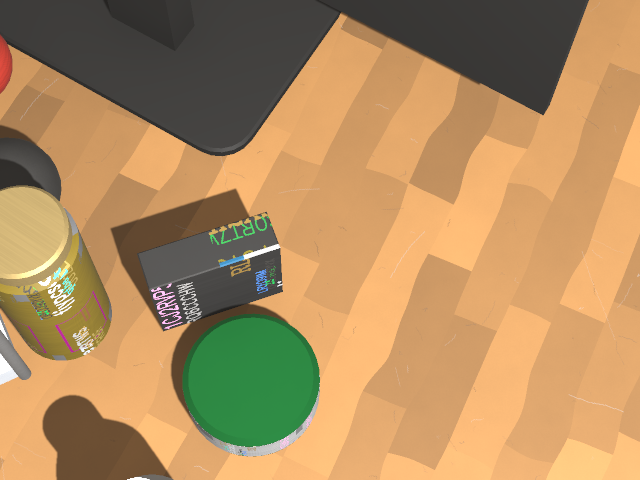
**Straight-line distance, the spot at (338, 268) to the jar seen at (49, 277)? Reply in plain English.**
Roughly 8.5 inches.

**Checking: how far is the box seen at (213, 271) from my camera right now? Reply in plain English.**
The camera is 28.4 inches from the box seen at (213, 271).

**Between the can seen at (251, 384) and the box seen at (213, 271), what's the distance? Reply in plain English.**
approx 2.9 inches

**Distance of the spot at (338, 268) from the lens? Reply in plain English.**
The depth is 31.6 inches.

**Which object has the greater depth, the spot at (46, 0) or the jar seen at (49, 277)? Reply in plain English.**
The spot at (46, 0) is deeper.

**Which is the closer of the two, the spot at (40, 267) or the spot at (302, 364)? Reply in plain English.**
The spot at (40, 267) is nearer.

